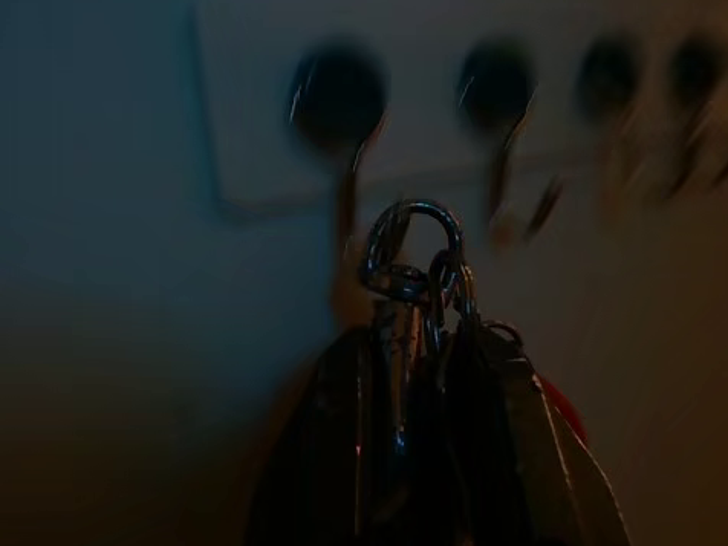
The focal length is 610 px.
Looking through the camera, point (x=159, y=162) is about 9.9 cm away.
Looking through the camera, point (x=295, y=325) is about 11.5 cm away.
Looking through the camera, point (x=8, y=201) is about 8.9 cm away.
